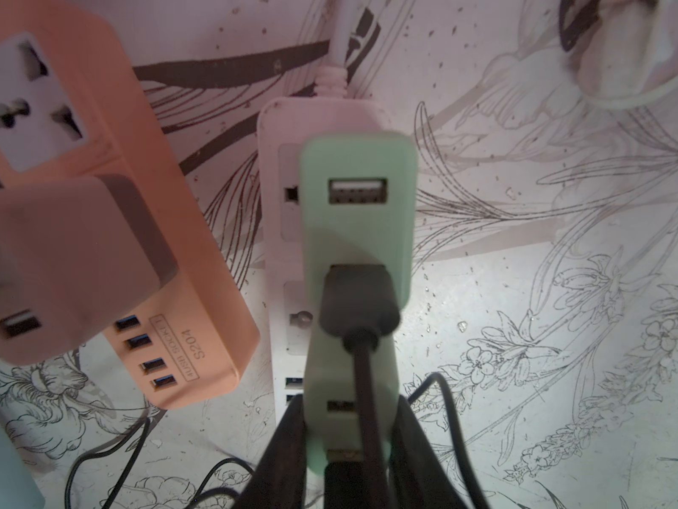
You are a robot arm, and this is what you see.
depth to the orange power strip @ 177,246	5 inches
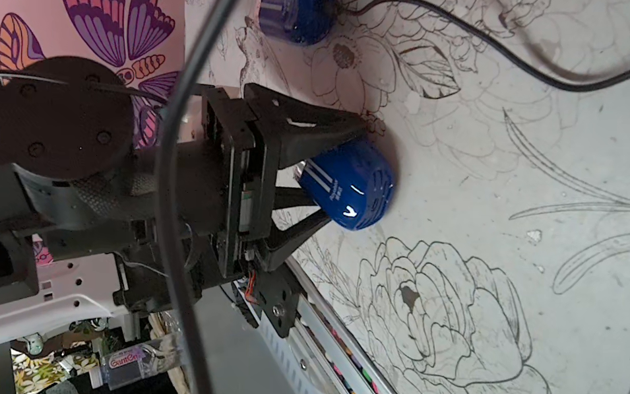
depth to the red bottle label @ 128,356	30 inches
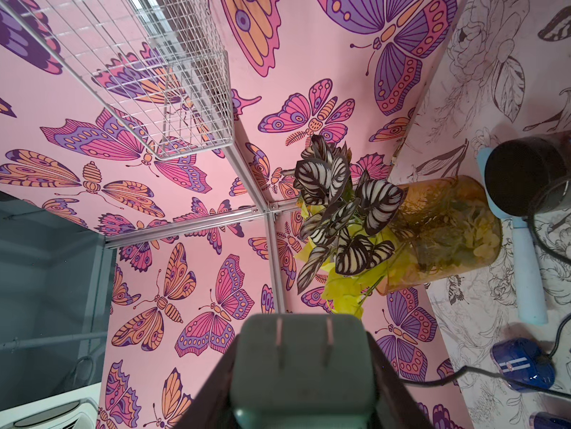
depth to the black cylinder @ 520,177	8 inches
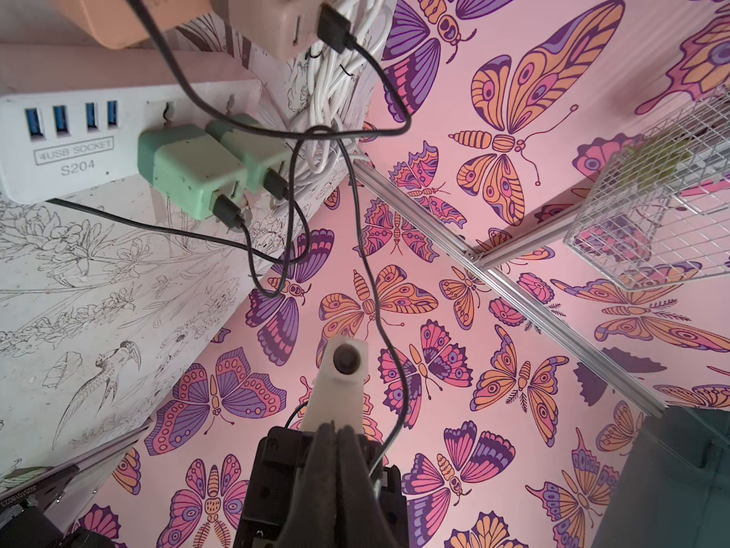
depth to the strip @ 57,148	5 inches
